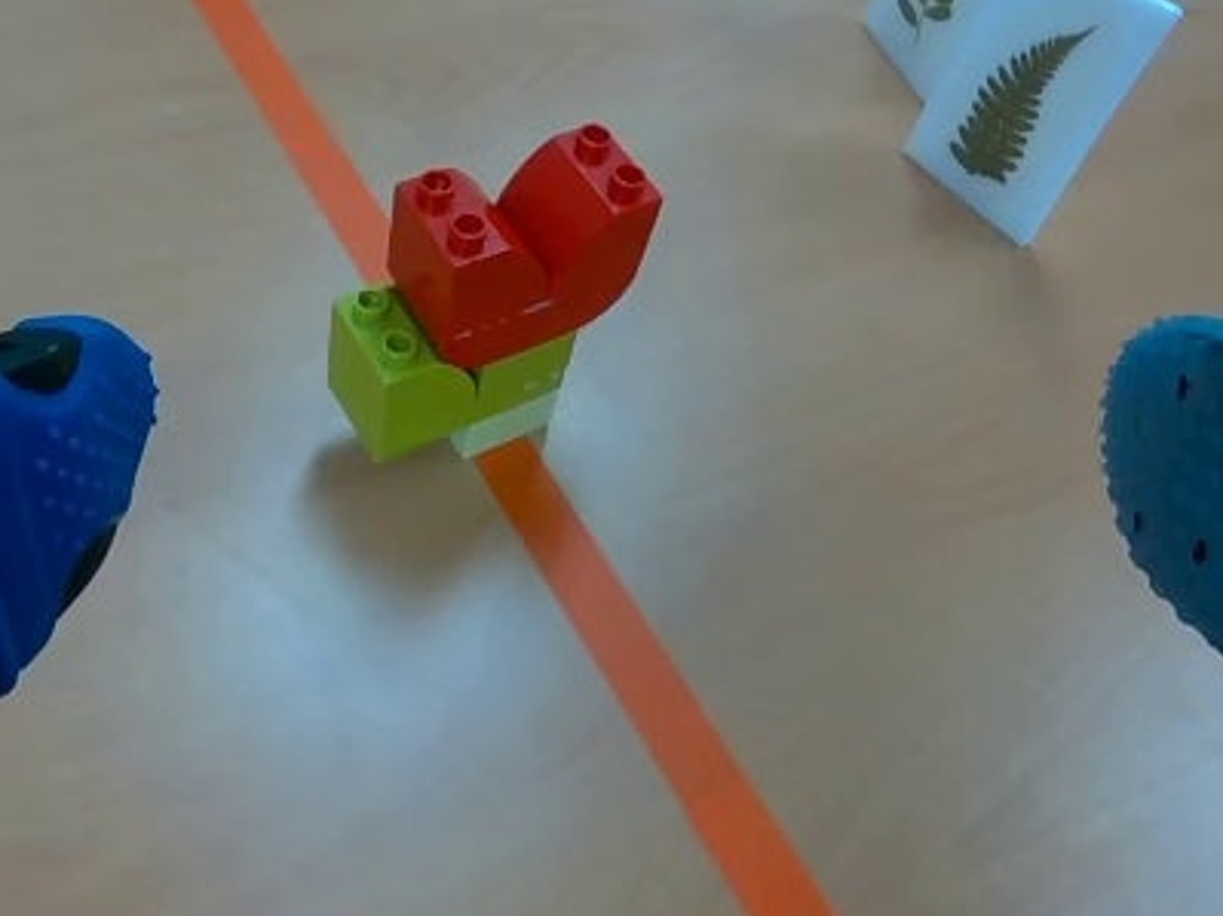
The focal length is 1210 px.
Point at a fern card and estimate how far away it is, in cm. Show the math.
Pixel: (1065, 32)
Endpoints: (961, 34), (1101, 127)
Span in pixels = √((1101 - 961)² + (127 - 34)²) = 168 px
Physical span ≈ 6.3 cm
Depth = focal length × physical span / span in pixels = 1210 × 6.3 / 168 = 45.4 cm
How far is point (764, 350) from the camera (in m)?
0.414
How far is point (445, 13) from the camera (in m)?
0.498
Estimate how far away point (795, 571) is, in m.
0.360
